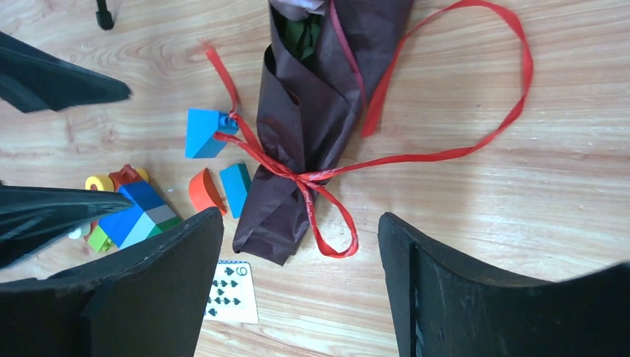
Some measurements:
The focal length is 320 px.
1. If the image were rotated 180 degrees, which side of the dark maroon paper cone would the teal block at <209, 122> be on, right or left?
right
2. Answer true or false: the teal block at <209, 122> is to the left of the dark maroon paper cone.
true
